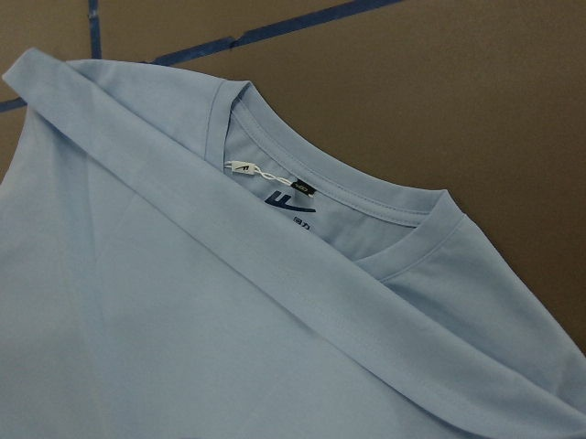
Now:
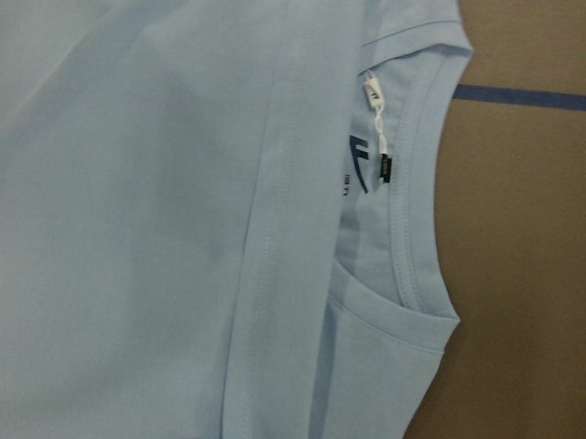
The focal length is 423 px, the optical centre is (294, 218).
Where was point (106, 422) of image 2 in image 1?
[89, 346]
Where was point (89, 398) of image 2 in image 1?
[75, 334]
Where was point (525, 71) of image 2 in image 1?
out of view
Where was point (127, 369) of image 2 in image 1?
[92, 309]
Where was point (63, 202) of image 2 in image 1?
[26, 210]
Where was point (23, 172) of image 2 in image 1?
out of view
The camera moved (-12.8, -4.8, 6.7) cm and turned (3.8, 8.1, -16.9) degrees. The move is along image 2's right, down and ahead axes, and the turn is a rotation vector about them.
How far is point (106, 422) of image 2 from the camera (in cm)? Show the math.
In image 1: (89, 346)
Lens distortion: small
Corrected for the turn = (89, 346) rotated by (-3.8, -8.1, 16.9) degrees = (-32, 308)
Disparity in x = -32 - 106 = -138 px
Pixels from centre = -32 - 294 = -326 px
Depth = (focal length * move right - pixels from centre * move ahead) / disparity = (423 * (-12.8) - (-326) * 6.7) / (-138) = (-5414.4 - (-2184.2)) / (-138) = -3230.2 / (-138) = 23.4 cm
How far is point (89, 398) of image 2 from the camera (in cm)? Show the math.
In image 1: (75, 334)
Lens distortion: small
Corrected for the turn = (75, 334) rotated by (-3.8, -8.1, 16.9) degrees = (-44, 291)
Disparity in x = -44 - 89 = -133 px
Pixels from centre = -44 - 294 = -338 px
Depth = (focal length * move right - pixels from centre * move ahead) / disparity = (423 * (-12.8) - (-338) * 6.7) / (-133) = (-5414.4 - (-2264.6)) / (-133) = -3149.8 / (-133) = 23.7 cm
